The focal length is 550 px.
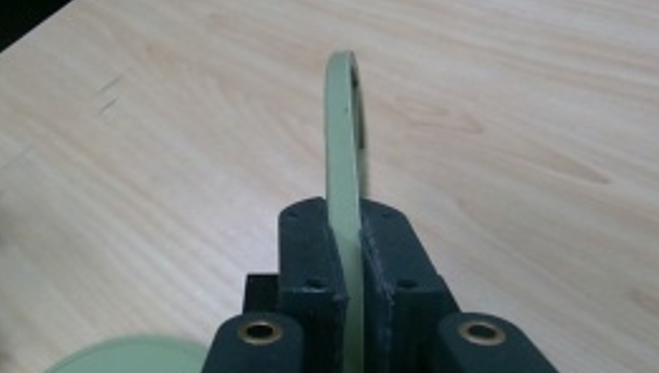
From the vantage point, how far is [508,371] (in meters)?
0.064

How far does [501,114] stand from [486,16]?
93 millimetres

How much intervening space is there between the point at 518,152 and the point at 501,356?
0.864ft

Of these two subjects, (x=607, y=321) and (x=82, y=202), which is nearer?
(x=607, y=321)

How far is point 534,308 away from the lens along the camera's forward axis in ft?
0.844

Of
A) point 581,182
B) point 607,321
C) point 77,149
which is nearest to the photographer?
point 607,321

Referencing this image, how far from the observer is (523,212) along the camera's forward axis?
28.9 cm

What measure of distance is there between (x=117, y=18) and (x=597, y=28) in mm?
382

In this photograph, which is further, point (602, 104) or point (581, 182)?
point (602, 104)

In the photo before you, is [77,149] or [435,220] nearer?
[435,220]

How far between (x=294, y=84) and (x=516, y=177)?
0.535ft

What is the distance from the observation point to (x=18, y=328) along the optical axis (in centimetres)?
30.1

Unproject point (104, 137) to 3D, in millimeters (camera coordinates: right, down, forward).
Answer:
(-164, -36, 390)

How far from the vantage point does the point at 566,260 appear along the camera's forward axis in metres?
0.269

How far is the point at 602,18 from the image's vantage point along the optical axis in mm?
366

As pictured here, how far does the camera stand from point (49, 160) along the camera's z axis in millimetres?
386

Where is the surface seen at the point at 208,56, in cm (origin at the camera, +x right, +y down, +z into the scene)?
(-9.5, -10.1, 42.4)

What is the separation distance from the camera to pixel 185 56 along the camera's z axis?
0.430 meters

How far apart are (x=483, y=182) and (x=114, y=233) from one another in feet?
0.725

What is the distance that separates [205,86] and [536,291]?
0.264m

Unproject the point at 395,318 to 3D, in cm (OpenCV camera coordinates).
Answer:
(0.9, 1.9, 7.7)

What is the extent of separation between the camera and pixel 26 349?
292 mm

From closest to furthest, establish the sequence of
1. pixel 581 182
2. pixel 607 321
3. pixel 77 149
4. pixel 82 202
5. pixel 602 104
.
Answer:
pixel 607 321 → pixel 581 182 → pixel 602 104 → pixel 82 202 → pixel 77 149
